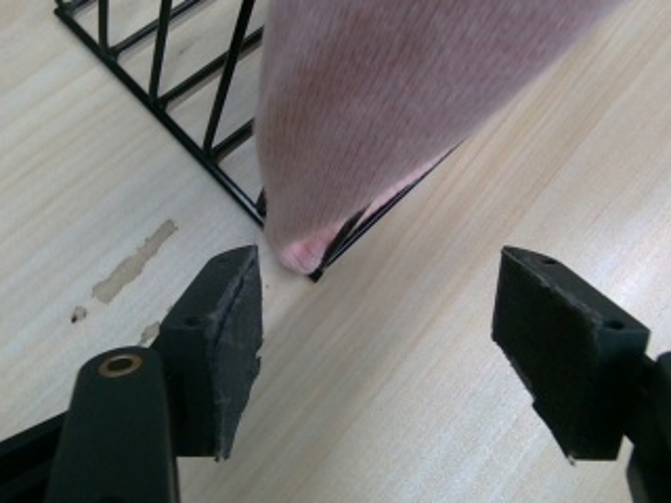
For the log: distance between pixel 217,480 and the cloth at pixel 378,116? In mm, please. Leave out the unit.

132

